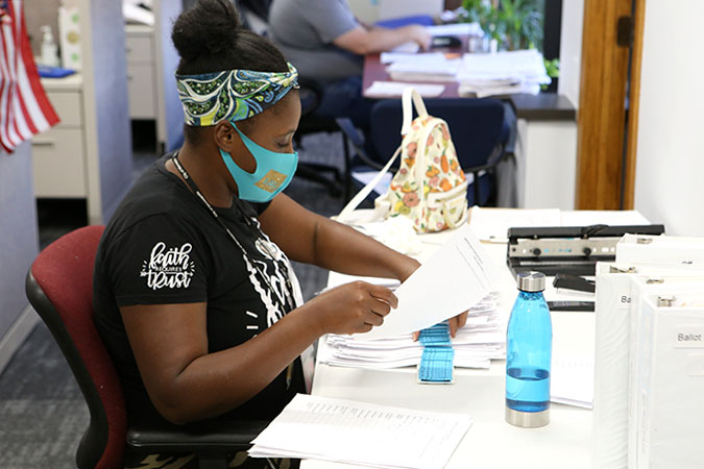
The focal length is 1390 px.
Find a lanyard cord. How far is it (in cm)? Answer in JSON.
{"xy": [227, 229], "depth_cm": 219.2}
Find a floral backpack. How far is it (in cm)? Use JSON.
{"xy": [421, 174], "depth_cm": 292.6}
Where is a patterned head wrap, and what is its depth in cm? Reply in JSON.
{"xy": [232, 94], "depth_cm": 213.8}
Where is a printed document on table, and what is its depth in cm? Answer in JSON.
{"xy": [439, 287], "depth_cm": 217.0}
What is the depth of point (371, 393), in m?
2.110
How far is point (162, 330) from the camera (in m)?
2.036
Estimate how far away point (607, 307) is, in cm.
177.8
